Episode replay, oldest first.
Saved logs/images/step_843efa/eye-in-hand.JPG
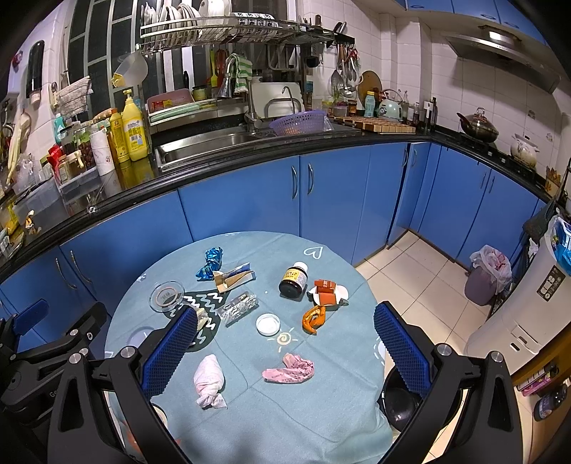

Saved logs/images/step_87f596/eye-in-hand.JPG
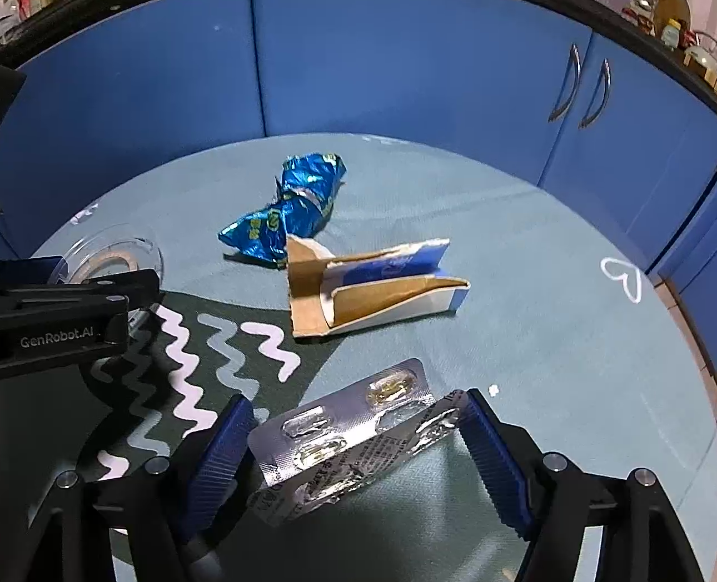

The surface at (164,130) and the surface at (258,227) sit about 0.19 metres from each other.
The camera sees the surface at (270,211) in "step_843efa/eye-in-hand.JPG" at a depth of 0.68 metres.
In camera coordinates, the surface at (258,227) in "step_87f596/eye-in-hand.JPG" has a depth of 0.17 metres.
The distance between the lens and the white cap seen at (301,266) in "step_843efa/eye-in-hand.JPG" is 0.42 metres.
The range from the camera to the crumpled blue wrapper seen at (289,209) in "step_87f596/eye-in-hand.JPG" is 0.17 metres.
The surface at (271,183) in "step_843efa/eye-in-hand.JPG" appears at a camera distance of 0.63 metres.
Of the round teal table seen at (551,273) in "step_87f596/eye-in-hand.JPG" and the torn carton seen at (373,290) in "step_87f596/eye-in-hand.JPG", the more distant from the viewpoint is the round teal table.
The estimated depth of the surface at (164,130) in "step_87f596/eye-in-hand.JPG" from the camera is 0.25 metres.
